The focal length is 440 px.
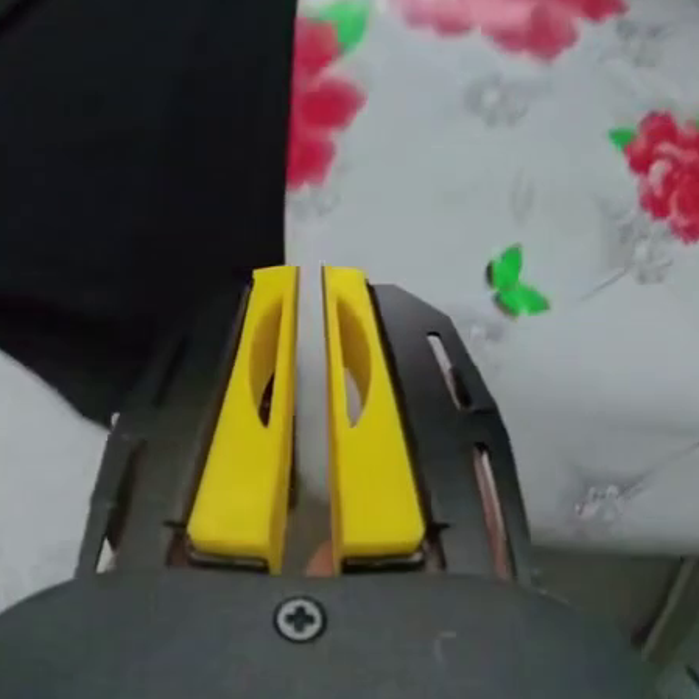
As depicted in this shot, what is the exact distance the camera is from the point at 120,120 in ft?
0.94

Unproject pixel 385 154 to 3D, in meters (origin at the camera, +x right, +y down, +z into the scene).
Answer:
(0.027, -0.130, 0.278)

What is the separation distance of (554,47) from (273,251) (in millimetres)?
265

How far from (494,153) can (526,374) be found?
147 millimetres

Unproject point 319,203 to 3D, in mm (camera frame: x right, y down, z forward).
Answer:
(-18, -97, 282)

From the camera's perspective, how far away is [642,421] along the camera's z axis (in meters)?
0.27

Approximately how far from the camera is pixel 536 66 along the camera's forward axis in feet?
0.88

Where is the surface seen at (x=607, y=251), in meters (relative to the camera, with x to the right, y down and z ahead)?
(0.178, -0.060, 0.269)

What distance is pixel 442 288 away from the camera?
0.28 meters

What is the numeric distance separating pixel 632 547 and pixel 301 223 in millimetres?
347

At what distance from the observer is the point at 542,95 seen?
0.27m

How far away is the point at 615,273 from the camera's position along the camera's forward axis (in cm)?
26.9

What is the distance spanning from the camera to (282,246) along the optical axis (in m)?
0.28

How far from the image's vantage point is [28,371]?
29.8 cm

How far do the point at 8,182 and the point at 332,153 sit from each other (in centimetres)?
29.6

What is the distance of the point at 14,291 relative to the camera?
0.967 ft

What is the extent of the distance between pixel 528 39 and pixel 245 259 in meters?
0.27

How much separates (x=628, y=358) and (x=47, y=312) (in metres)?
0.43
